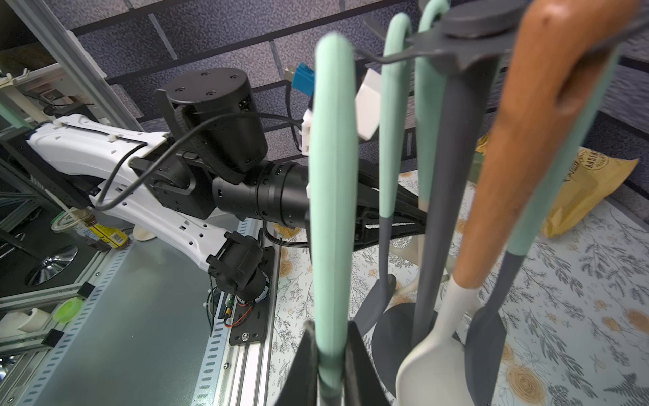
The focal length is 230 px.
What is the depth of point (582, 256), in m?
0.402
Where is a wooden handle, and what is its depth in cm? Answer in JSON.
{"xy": [553, 78], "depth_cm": 5.6}
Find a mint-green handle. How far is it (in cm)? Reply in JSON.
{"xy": [334, 138], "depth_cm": 5.0}
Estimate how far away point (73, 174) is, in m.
0.299
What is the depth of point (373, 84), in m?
0.134
